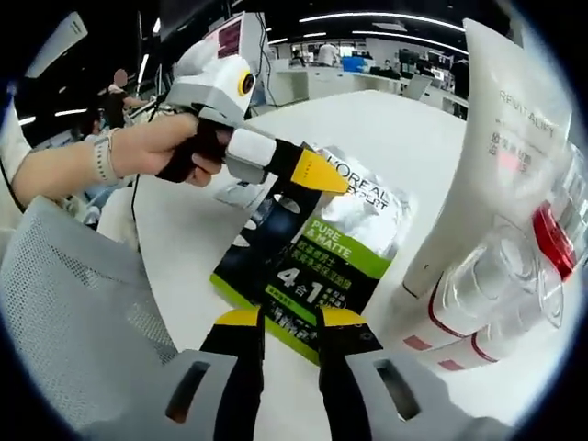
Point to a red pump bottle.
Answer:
(556, 241)

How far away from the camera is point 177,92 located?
0.118m

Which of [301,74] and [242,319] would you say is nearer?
[242,319]

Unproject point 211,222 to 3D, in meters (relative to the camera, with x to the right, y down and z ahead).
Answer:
(-0.097, 0.002, 0.224)

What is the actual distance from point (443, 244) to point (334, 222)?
89mm

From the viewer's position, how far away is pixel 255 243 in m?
0.161

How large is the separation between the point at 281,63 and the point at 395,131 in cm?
341.3

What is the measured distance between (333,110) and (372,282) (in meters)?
0.529

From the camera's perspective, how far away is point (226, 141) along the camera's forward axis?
129 millimetres

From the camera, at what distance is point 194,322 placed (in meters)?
0.140

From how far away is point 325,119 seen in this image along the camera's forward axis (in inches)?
17.28

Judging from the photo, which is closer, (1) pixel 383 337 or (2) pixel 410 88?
(1) pixel 383 337

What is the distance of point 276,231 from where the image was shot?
16.0 centimetres

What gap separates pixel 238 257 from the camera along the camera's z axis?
0.159 meters

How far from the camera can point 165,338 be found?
0.134 m

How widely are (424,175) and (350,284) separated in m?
0.237

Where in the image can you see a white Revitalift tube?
(497, 156)

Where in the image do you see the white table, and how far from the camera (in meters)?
(386, 129), 0.384 meters

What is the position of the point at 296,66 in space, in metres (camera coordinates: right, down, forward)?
(0.091, -2.922, 2.817)

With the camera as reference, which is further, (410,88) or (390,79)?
(390,79)
